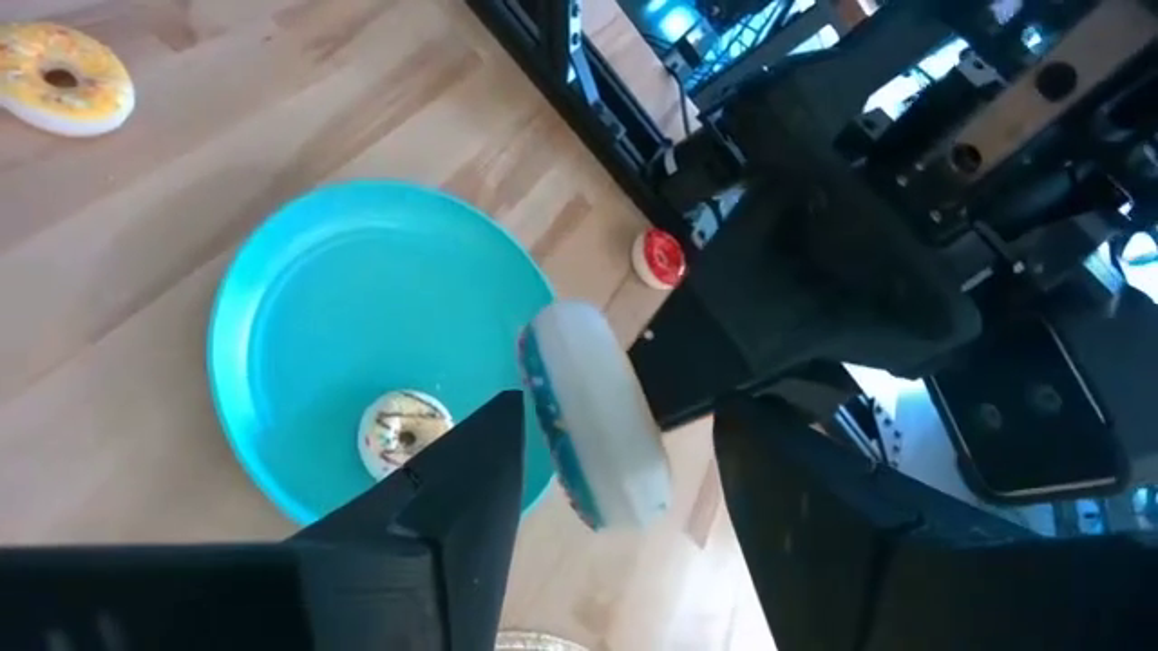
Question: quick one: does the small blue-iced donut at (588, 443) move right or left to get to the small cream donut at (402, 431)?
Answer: left

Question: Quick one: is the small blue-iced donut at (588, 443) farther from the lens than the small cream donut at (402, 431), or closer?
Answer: closer

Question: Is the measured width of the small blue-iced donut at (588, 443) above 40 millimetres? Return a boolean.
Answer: false

